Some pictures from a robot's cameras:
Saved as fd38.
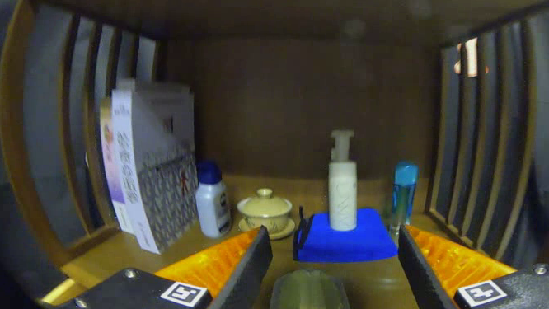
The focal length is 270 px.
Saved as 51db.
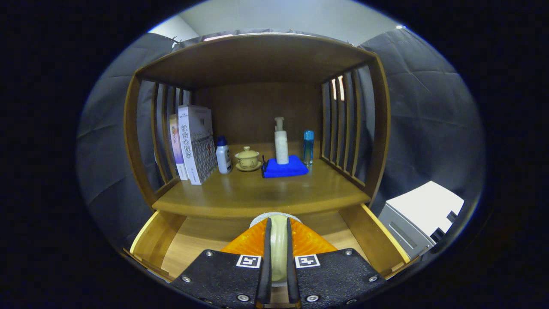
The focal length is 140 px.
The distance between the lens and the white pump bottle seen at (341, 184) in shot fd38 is 38.9 cm.
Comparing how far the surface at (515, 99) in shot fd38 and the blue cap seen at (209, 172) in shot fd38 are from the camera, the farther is the blue cap seen at (209, 172) in shot fd38.
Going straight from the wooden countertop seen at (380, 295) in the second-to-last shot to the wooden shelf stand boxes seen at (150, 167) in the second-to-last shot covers 32.4 cm.
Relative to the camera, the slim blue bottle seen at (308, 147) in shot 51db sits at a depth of 47.2 cm.
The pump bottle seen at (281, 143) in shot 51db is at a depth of 46.9 cm.
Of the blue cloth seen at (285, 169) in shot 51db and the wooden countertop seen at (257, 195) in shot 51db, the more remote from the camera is the blue cloth.
